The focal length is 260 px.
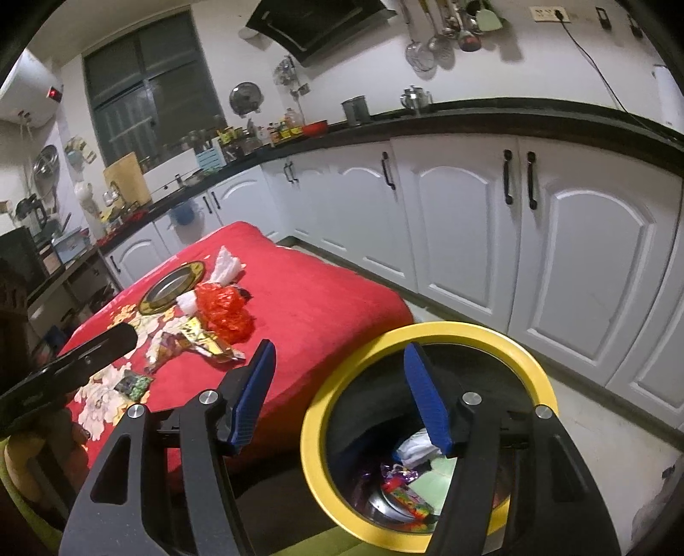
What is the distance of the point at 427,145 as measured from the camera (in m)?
0.59

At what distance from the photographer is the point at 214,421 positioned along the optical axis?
7.1cm

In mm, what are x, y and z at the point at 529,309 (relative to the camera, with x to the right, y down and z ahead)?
(516, 80, 580)

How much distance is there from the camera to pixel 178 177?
174.3cm

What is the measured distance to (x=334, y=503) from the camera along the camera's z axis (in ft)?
0.57

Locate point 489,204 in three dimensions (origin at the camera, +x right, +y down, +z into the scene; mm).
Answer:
(359, -183, 541)

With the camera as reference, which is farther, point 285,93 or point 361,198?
point 285,93

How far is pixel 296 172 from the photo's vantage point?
51.15 inches

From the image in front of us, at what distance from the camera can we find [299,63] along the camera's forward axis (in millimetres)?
1480

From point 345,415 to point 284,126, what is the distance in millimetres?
2085

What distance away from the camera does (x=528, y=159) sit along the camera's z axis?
1.274 ft

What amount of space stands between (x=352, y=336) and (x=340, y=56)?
1683 millimetres

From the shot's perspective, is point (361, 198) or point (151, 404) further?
point (361, 198)

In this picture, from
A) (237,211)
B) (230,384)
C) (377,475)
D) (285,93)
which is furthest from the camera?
(285,93)

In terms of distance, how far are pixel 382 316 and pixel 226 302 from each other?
0.20m

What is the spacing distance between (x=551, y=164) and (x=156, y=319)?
2.736 feet

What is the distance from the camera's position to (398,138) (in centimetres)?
65.5
